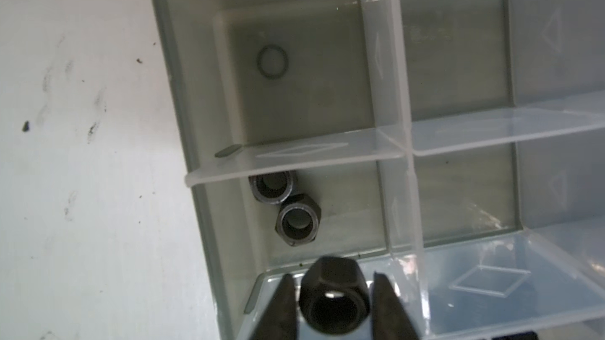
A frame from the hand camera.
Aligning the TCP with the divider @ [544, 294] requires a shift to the right.
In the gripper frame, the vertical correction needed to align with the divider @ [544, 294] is 18 millimetres down.
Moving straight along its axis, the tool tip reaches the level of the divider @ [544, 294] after 10 millimetres.
